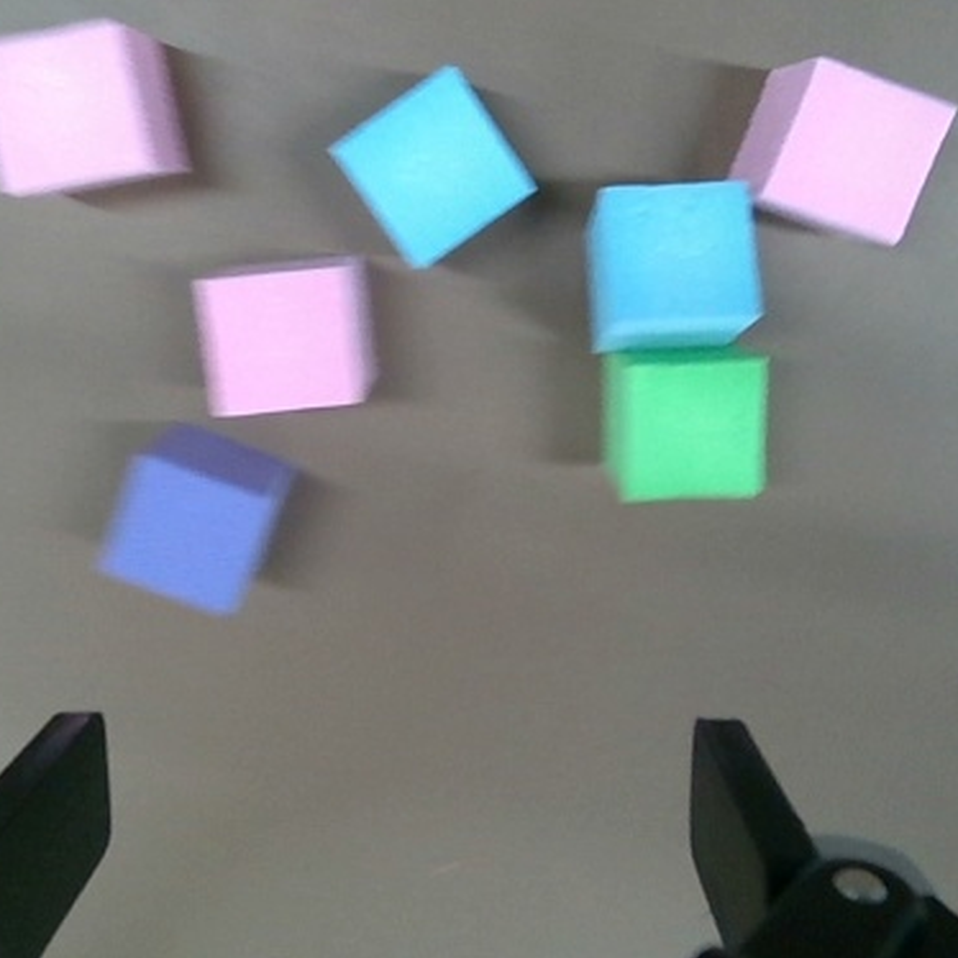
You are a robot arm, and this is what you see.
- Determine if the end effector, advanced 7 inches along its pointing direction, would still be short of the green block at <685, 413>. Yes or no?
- Yes
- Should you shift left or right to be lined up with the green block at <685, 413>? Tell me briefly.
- Hmm, right.
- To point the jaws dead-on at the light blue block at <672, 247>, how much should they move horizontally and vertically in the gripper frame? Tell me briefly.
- Go 3.9 inches right and 4.0 inches up.
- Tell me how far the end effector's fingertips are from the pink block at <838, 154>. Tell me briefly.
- Close to 13.3 inches.
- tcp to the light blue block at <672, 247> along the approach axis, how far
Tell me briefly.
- Roughly 10.3 inches ahead of the tips.
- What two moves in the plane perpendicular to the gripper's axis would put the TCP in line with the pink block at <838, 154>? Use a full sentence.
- It's 6.5 inches right and 5.5 inches up in the gripper's frame.
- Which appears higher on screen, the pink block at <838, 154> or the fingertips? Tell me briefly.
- The pink block at <838, 154> is higher in the picture.
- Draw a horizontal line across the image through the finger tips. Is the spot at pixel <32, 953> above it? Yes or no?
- No.
